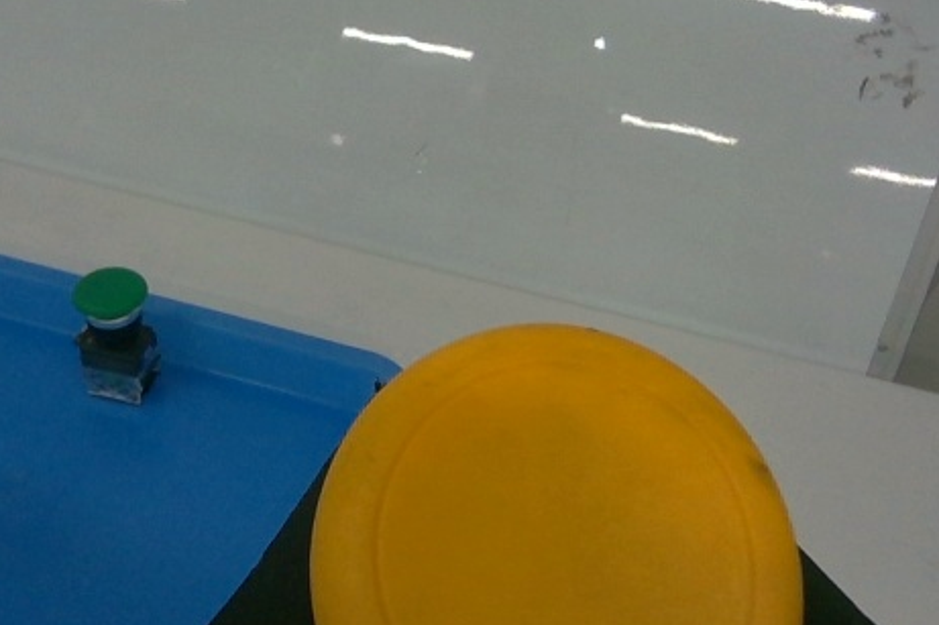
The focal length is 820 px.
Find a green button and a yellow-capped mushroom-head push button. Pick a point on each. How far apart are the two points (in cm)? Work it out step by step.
Green button: pixel (106, 294), depth: about 43.0 cm
Yellow-capped mushroom-head push button: pixel (550, 528), depth: about 6.7 cm
Difference across the image: about 18.2 cm
Depth difference = 43.0 - 6.7 = 36.3 cm
Straight-line distance = sqrt(difference across the image^2 + depth difference^2) = sqrt(18.2^2 + 36.3^2) = 40.6 cm
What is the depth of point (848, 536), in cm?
47.3
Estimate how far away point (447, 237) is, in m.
0.619
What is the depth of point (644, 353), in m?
0.075
